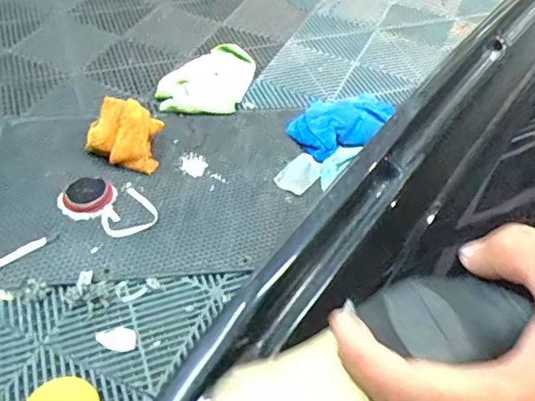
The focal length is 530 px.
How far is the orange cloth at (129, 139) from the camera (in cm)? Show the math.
Opposite edges: (85, 141), (158, 162)
True span ~ 15.2 cm
Apparent span = sqrt((158 - 85)**2 + (162 - 141)**2) = 76 px
Distance from the camera = focal length * true span / apparent span = 530 * 15.2 / 76 = 106.0 cm
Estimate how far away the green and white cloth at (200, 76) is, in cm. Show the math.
Opposite edges: (160, 111), (252, 58)
True span ~ 25.2 cm
Apparent span = sqrt((252 - 160)**2 + (111 - 58)**2) = 106 px
Distance from the camera = focal length * true span / apparent span = 530 * 25.2 / 106 = 126.0 cm
